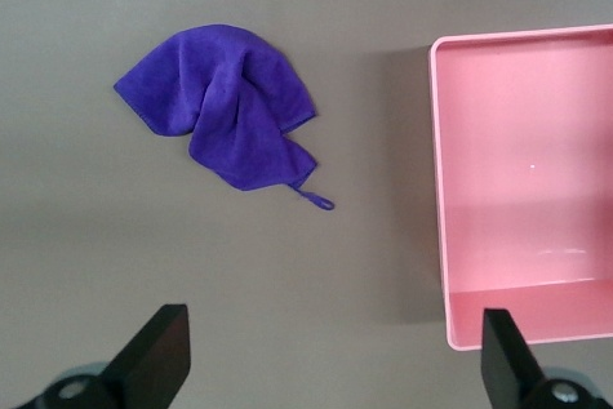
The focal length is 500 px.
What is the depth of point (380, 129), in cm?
57.3
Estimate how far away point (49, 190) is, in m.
0.582
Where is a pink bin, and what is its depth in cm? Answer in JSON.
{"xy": [560, 121], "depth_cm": 57.2}
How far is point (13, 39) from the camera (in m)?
0.546
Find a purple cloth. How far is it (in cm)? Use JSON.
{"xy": [217, 83], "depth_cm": 53.3}
